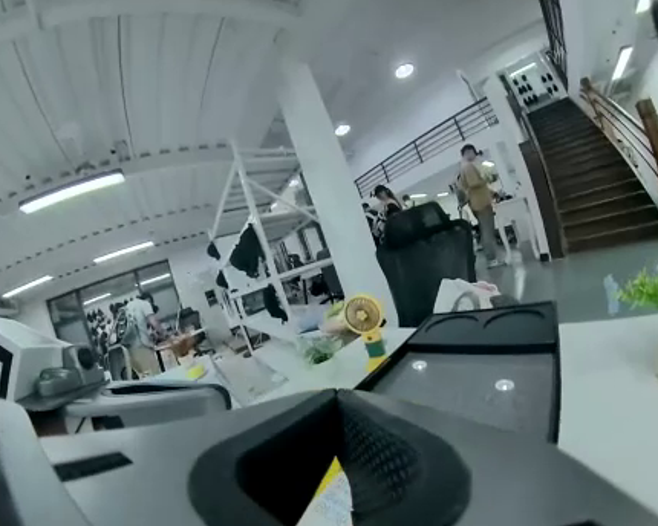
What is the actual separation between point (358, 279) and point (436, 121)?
672.3 cm

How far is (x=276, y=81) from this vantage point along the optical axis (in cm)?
166.9

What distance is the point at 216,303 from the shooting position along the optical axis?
208.04 inches

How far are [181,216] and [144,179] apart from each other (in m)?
1.523

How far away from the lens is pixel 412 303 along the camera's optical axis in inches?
44.96

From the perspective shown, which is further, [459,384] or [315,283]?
[315,283]

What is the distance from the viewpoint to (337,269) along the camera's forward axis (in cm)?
161.1

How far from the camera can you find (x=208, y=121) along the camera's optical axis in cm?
220.7

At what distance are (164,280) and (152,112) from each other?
14.155 ft

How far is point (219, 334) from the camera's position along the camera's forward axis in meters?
5.142

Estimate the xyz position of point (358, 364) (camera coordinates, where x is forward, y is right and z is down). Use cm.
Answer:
(45.7, 6.2, 21.5)

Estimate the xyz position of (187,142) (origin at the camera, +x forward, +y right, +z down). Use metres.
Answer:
(2.373, -1.671, -1.433)

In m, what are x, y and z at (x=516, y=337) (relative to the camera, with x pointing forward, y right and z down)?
(0.209, 0.213, 0.082)

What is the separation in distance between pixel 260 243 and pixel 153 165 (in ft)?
6.771

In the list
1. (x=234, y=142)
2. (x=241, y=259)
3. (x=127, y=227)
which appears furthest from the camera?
(x=127, y=227)

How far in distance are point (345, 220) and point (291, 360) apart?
1808 millimetres

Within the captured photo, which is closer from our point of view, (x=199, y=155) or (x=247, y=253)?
(x=247, y=253)

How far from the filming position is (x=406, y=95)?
6159 mm

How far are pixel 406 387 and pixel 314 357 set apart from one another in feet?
0.747

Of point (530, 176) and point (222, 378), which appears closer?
point (222, 378)

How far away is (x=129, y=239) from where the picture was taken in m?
3.702

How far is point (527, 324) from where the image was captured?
21.9cm

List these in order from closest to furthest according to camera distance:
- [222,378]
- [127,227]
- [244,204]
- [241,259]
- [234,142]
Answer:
[222,378], [234,142], [241,259], [244,204], [127,227]
